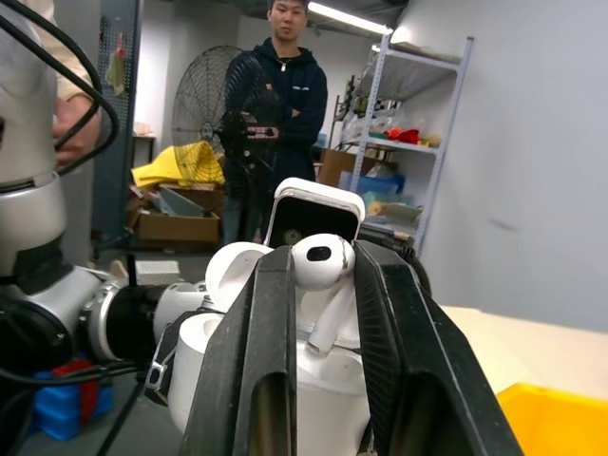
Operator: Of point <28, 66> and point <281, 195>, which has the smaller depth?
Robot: Point <281, 195>
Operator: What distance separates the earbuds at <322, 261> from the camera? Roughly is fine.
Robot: Roughly 4 inches
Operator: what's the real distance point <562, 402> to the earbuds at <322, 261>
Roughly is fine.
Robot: Roughly 13 inches
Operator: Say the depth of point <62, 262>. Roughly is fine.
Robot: Roughly 11 inches
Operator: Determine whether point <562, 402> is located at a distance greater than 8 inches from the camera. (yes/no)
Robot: Yes
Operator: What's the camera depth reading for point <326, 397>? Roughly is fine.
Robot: Roughly 4 inches
